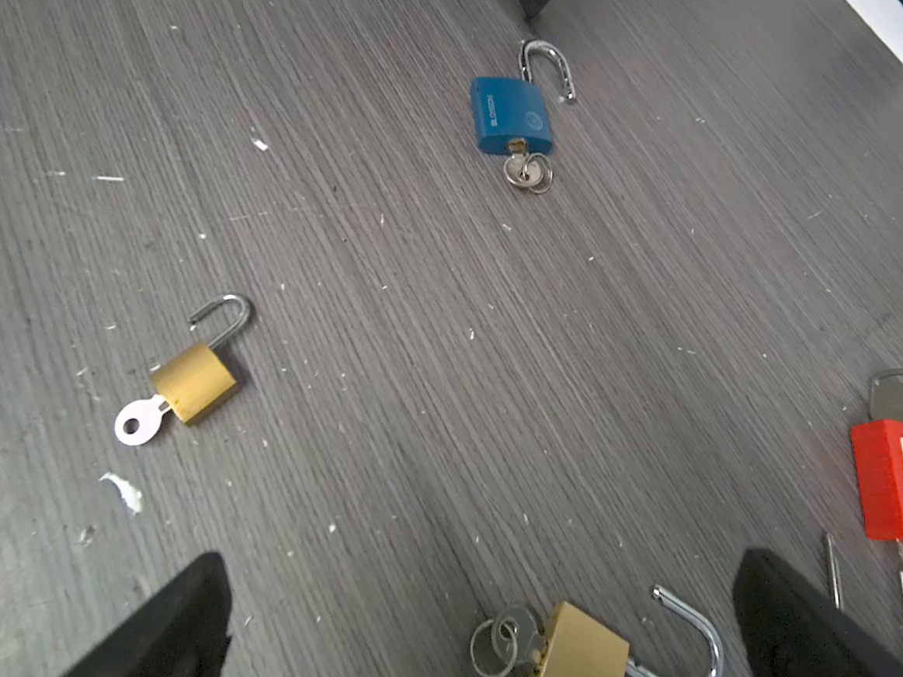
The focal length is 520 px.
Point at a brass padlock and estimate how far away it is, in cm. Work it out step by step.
Pixel: (192, 382)
Opposite edges: (171, 361), (223, 399)
Size in pixels = √((223 - 171)² + (399 - 361)²) = 64 px
Actual size ≈ 2.1 cm
Depth = focal length · actual size / size in pixels = 520 · 2.1 / 64 = 17.1 cm
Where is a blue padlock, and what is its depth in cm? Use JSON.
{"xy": [508, 104], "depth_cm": 25.8}
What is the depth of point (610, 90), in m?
0.303
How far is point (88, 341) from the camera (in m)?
0.183
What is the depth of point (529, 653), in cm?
17.4
